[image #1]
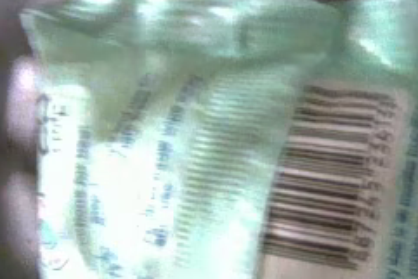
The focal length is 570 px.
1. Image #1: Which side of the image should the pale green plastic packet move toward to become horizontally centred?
left
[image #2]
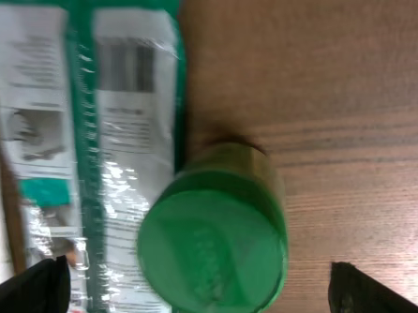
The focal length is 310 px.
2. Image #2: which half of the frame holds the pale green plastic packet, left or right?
left
